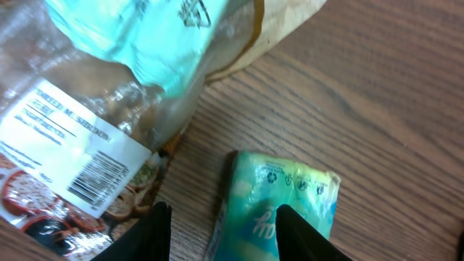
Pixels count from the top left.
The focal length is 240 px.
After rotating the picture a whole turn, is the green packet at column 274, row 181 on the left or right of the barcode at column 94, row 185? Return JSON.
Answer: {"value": "right"}
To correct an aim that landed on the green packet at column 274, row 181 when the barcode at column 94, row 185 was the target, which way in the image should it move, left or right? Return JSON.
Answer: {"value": "left"}
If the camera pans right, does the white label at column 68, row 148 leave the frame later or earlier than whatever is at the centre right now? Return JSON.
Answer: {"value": "earlier"}
